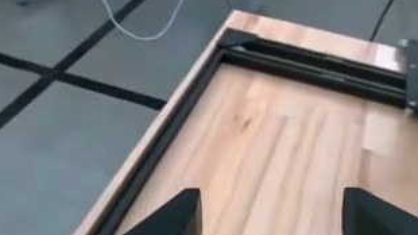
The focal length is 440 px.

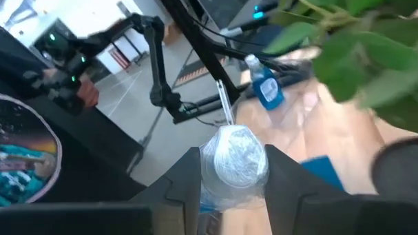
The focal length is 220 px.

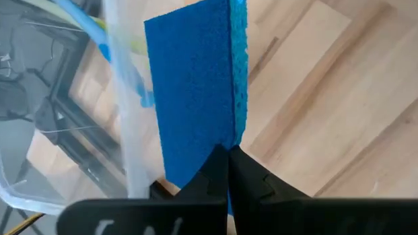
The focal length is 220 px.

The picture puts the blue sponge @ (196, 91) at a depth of 0.1 meters.
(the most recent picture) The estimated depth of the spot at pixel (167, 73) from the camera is 0.1 meters.
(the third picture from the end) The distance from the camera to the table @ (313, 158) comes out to 0.6 meters.
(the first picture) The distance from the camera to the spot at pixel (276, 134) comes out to 0.6 meters.
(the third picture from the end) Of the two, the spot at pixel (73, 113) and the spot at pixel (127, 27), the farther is the spot at pixel (127, 27).
